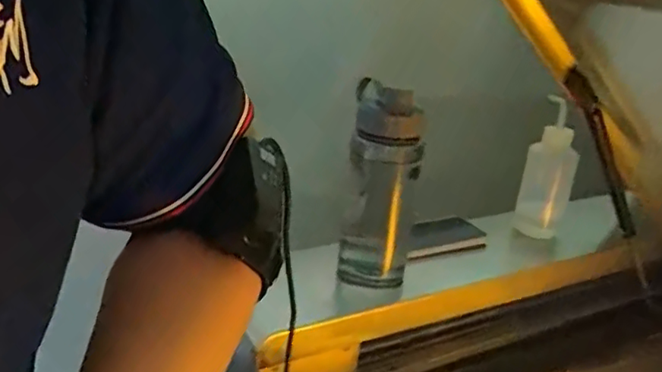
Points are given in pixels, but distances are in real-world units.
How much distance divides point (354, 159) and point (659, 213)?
48.2 centimetres

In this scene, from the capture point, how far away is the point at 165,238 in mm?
319

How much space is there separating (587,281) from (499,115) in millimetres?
276

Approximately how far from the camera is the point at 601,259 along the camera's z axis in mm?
818

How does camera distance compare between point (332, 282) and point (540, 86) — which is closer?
point (540, 86)

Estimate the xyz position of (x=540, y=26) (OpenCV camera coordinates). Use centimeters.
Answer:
(20.3, -15.4, 57.9)

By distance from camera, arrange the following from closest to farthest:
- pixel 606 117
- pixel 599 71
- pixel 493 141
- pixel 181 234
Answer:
pixel 181 234 → pixel 599 71 → pixel 606 117 → pixel 493 141

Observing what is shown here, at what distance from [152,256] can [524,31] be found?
0.458 metres

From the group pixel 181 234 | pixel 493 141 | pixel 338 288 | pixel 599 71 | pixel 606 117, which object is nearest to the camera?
pixel 181 234

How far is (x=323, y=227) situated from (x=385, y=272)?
0.350 ft

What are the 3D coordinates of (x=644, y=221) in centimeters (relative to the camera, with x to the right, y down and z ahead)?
(47.8, 5.4, 91.3)

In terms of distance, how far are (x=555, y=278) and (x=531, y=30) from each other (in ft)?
1.159

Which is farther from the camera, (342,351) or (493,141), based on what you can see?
(493,141)

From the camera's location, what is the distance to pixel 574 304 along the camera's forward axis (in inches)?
34.29

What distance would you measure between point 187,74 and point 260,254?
100 millimetres

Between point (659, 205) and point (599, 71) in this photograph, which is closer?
point (599, 71)

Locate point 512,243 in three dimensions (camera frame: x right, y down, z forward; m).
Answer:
(0.256, 0.081, 0.842)

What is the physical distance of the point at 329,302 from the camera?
0.749 metres

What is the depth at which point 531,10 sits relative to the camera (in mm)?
567

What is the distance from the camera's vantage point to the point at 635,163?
76.7 cm

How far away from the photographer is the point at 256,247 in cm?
30.9

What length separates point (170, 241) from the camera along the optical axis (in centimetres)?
31.8

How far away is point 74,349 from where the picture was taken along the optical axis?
34.8 cm
